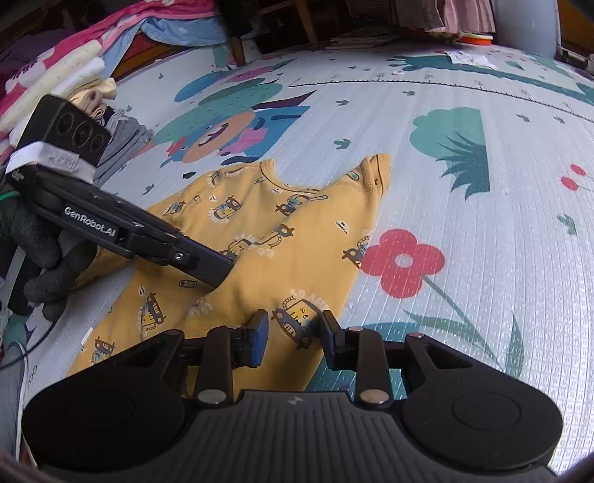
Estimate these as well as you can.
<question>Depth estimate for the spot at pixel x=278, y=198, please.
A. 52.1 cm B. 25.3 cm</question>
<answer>B</answer>
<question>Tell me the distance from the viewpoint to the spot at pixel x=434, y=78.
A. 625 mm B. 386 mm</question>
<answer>B</answer>
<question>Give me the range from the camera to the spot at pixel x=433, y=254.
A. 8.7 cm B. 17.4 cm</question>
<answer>B</answer>
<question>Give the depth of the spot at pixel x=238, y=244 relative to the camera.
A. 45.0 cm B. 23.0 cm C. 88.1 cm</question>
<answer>B</answer>
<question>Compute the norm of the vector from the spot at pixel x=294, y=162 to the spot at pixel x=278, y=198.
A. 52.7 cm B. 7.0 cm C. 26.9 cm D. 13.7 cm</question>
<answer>B</answer>
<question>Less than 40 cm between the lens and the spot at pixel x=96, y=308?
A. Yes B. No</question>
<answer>A</answer>
